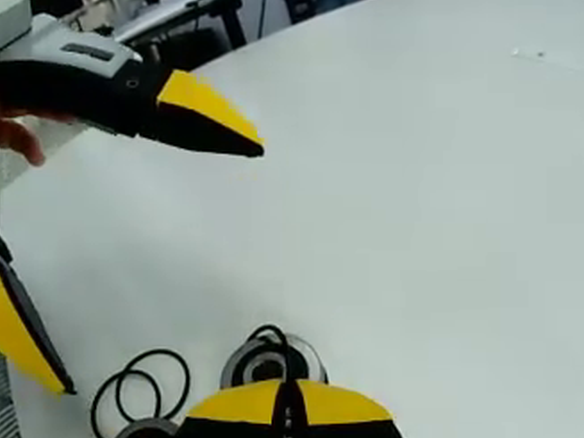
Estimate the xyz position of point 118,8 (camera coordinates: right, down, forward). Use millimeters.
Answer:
(-1890, -2255, 3321)

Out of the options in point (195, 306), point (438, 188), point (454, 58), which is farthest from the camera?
point (454, 58)

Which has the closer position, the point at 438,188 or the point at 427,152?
the point at 438,188

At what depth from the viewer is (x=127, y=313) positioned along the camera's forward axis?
8.17 inches

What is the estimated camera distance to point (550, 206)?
0.627 ft

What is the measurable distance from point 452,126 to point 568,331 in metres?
0.195

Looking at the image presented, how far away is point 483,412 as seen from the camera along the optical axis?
123 millimetres

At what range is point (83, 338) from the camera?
19.8 centimetres

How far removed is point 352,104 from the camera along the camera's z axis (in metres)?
0.346

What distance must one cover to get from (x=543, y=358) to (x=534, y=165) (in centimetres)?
14.6

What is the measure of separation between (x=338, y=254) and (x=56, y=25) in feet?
0.627

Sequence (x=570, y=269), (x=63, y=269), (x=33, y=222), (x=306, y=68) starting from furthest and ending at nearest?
(x=306, y=68), (x=33, y=222), (x=63, y=269), (x=570, y=269)

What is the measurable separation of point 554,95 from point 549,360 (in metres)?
0.272

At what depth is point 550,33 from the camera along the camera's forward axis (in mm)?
415

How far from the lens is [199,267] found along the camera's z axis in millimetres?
226

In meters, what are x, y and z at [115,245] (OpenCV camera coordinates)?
(-0.133, 0.022, 0.263)

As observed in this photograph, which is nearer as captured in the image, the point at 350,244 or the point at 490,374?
the point at 490,374

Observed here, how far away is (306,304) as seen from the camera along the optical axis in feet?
0.616

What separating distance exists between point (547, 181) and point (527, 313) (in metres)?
0.106

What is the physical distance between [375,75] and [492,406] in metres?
0.355

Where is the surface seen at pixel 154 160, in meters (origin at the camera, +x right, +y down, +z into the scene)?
(-0.137, -0.058, 0.357)

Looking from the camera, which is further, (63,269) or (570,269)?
(63,269)

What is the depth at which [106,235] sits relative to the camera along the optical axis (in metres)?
0.276
